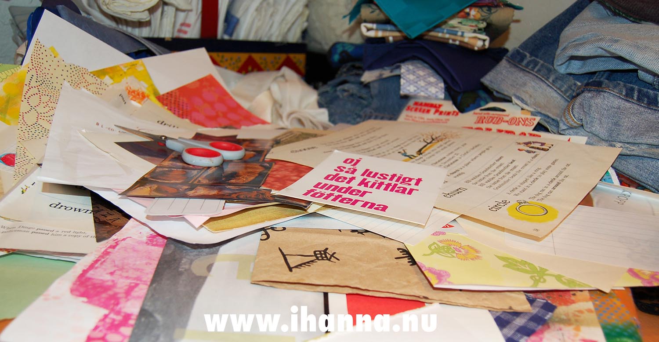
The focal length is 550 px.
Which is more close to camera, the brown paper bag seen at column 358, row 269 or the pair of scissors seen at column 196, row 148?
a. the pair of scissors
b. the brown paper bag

b

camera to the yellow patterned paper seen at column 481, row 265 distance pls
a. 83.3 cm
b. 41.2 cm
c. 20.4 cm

b

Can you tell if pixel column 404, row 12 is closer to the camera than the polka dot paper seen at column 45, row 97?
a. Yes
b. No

b

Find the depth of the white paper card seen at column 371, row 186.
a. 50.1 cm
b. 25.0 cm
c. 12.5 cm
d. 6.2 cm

a

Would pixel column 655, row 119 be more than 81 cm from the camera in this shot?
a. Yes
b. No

b

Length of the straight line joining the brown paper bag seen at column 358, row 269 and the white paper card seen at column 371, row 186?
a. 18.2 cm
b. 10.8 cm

b

